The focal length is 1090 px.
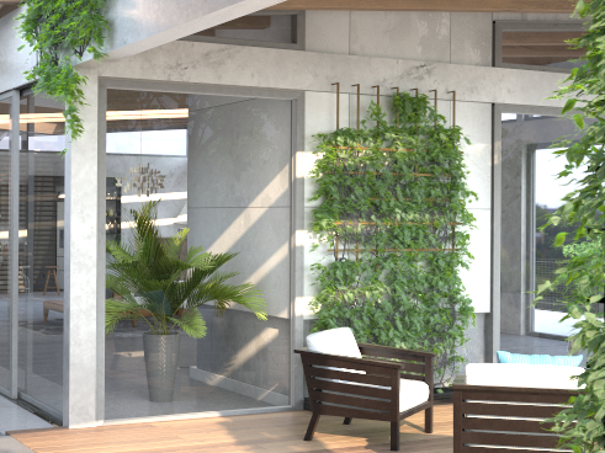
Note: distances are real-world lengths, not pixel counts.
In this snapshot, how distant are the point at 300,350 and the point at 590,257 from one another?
436cm

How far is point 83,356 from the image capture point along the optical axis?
26.6ft

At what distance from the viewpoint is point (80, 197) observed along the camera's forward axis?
809cm

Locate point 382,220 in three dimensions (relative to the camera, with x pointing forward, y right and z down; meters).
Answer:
(9.33, 0.67, -0.05)

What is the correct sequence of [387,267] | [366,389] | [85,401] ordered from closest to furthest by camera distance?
1. [366,389]
2. [85,401]
3. [387,267]

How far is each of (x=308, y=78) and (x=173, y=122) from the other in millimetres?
1270

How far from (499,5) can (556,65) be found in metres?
1.34

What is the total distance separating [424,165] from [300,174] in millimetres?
1180

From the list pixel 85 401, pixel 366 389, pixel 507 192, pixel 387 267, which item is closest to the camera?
pixel 366 389

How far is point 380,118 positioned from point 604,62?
578cm

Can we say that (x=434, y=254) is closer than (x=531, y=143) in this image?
Yes

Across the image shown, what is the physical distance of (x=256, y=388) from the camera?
29.3 ft

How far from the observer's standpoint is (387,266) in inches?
361

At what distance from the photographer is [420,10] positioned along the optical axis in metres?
9.15

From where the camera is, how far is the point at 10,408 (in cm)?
904

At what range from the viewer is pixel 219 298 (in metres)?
8.75

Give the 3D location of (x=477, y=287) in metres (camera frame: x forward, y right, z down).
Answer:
(10.04, 1.57, 0.55)

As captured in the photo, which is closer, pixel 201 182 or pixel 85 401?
pixel 85 401

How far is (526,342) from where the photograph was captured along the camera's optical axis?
10372 millimetres

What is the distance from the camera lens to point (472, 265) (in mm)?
10012

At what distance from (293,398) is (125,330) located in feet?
5.27

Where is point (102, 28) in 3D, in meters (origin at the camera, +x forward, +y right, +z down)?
(7.32, -1.35, -1.34)

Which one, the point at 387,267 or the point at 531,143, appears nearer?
the point at 387,267
